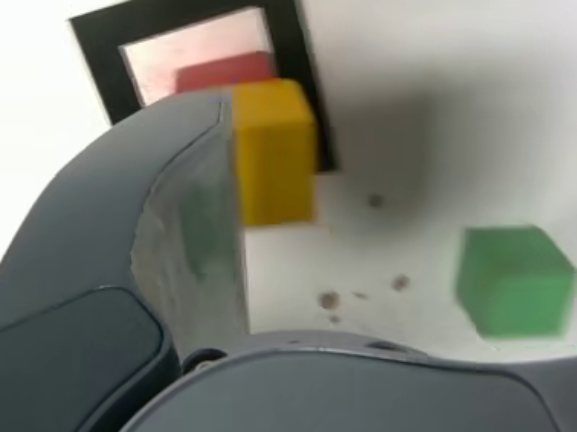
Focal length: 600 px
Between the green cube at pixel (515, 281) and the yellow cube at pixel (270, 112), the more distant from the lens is the green cube.
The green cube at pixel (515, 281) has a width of 0.057m.
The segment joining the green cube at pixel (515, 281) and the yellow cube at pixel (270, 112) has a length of 0.156m.
